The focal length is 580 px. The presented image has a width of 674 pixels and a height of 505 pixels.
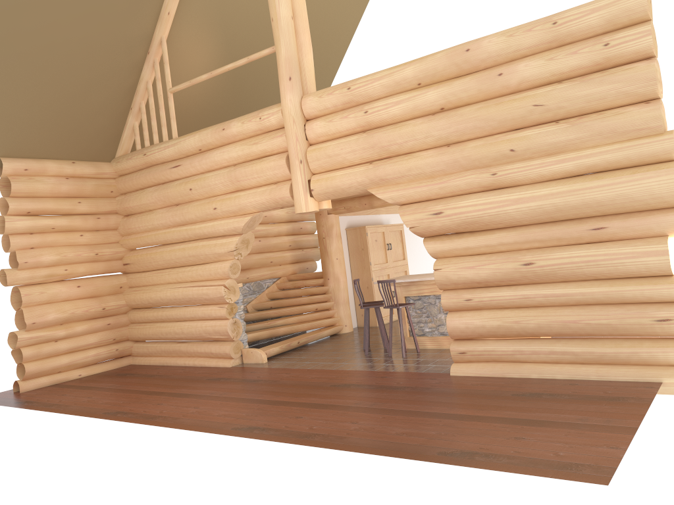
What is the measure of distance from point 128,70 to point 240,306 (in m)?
5.24

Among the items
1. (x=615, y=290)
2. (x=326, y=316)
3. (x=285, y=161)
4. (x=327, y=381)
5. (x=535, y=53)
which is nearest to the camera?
(x=615, y=290)

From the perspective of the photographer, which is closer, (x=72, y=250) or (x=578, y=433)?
(x=578, y=433)

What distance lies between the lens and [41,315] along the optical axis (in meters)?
11.1

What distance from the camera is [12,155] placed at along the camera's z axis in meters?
11.0

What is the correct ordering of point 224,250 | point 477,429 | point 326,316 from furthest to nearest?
point 326,316, point 224,250, point 477,429

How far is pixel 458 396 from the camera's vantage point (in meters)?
7.03

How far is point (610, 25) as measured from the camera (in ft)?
22.3

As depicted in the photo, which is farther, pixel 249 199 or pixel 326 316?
pixel 326 316

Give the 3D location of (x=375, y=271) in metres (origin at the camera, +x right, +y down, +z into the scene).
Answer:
(0.92, 0.46, 13.96)

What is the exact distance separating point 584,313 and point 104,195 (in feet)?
32.1

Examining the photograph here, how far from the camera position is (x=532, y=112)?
7.31m

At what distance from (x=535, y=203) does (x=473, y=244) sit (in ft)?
3.41

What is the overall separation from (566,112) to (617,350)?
9.60 feet

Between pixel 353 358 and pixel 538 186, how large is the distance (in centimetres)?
451

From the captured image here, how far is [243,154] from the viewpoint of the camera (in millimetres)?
10359

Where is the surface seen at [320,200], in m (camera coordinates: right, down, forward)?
(-0.26, -0.85, 9.51)

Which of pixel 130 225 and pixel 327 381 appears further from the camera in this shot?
pixel 130 225

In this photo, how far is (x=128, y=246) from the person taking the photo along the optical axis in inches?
495

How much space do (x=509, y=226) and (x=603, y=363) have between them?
203 centimetres

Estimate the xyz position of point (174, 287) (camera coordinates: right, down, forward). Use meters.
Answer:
(-3.25, 0.69, 11.65)

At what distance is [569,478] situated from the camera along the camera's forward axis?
14.5 feet

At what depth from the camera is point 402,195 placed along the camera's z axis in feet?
27.9
